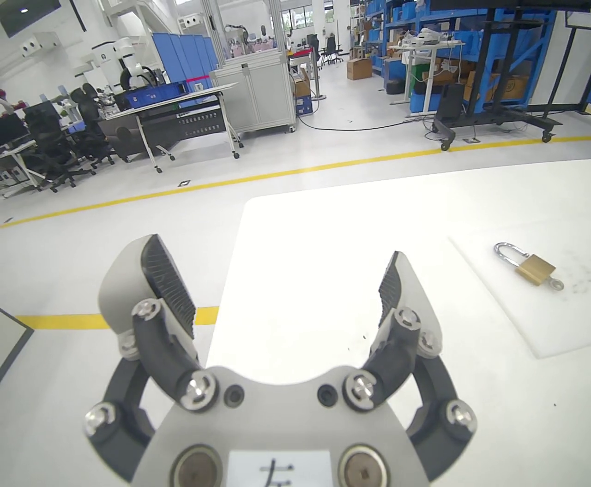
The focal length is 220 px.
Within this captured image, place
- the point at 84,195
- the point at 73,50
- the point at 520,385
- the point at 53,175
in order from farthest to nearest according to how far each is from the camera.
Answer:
the point at 73,50
the point at 53,175
the point at 84,195
the point at 520,385

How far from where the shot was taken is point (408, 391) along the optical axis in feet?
0.753

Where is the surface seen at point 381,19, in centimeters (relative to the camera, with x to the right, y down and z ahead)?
(197.5, -472.0, 428.0)

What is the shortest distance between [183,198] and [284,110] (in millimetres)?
1791

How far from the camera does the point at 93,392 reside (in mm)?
981

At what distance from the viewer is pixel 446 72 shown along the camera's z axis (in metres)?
2.312

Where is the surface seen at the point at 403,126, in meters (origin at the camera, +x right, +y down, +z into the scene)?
(1.313, -1.333, 2.443)

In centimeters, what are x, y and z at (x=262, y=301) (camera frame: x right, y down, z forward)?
(-3.8, 8.8, 33.9)

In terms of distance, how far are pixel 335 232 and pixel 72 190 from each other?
4109 mm

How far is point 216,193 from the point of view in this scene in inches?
81.51

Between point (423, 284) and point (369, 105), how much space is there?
3.751 metres

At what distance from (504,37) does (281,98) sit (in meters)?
2.349

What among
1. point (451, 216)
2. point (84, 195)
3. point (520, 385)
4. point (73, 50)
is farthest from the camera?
point (73, 50)

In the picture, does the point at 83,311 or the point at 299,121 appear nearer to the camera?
the point at 83,311

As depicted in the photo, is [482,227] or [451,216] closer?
[482,227]

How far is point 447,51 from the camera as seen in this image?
7.711 feet

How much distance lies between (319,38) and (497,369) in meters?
7.910

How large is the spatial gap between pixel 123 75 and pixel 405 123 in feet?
11.912

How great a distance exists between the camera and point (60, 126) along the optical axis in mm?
3036

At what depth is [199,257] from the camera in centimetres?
150.0

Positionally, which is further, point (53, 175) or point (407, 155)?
point (53, 175)

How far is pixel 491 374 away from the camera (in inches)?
8.80

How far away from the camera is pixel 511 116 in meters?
1.934
